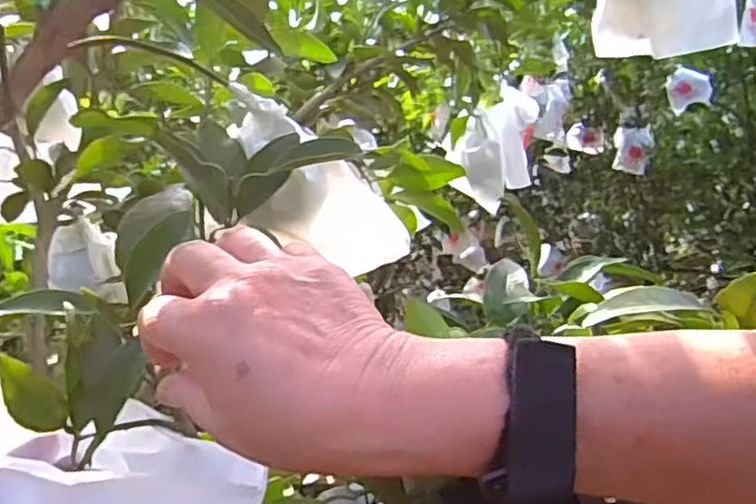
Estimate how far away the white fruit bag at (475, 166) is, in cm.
102.2
